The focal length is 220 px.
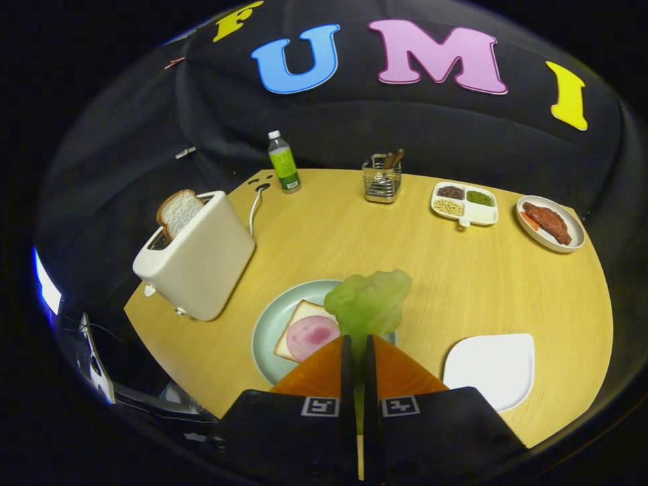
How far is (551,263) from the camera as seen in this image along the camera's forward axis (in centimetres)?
25.8

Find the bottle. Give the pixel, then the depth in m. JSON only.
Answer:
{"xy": [284, 162], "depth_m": 0.584}

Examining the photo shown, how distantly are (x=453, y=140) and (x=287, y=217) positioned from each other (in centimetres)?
52.8

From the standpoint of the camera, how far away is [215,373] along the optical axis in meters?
0.260

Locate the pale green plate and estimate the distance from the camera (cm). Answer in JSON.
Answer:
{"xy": [271, 327], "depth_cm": 29.8}

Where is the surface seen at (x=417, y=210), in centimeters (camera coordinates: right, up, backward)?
(21.2, 8.7, -47.2)

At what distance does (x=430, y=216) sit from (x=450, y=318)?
27.9 cm

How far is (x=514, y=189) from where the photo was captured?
0.484 metres

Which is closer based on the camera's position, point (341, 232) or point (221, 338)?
point (221, 338)

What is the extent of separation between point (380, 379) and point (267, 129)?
35.34 inches

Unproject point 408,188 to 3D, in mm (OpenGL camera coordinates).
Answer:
(224, 173, -556)

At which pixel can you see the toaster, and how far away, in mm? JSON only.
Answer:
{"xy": [196, 262], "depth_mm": 315}

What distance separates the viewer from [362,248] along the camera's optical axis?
1.353 feet

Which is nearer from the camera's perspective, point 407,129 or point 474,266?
point 474,266

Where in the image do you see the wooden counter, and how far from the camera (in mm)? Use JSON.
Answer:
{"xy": [463, 283], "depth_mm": 298}

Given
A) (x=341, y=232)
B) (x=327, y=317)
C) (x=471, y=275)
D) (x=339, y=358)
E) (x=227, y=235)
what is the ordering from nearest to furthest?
1. (x=339, y=358)
2. (x=327, y=317)
3. (x=471, y=275)
4. (x=227, y=235)
5. (x=341, y=232)

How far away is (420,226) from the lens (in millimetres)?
430

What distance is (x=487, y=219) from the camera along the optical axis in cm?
37.5

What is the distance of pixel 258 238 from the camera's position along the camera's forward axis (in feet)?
1.660

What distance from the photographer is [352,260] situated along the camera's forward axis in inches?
15.40

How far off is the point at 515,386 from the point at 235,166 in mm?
1214
